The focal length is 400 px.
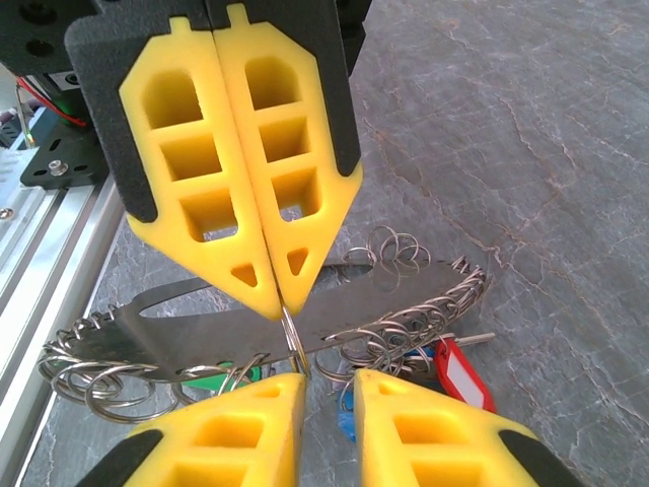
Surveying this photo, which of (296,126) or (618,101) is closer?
(296,126)

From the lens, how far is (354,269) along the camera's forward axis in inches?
9.06

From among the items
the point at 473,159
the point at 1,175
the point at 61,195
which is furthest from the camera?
the point at 1,175

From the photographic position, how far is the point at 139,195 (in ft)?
0.254

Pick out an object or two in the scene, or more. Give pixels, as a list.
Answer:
- flat grey metal keyring (385, 295)

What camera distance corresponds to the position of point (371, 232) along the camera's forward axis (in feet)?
0.803

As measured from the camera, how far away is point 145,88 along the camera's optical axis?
0.246 ft

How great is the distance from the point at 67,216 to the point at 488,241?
0.296 meters

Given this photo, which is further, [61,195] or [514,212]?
[61,195]

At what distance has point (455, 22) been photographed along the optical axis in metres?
0.388

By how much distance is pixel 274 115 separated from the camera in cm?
8.2

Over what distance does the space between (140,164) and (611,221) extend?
0.815 feet

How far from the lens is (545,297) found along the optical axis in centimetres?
20.4

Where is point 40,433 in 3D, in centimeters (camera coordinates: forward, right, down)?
(19.7, -14.5, 9.7)

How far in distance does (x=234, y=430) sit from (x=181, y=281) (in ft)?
0.588

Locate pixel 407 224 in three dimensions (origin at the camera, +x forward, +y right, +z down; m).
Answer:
(0.245, 0.048, -0.010)

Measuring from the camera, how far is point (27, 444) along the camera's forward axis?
19.7 centimetres
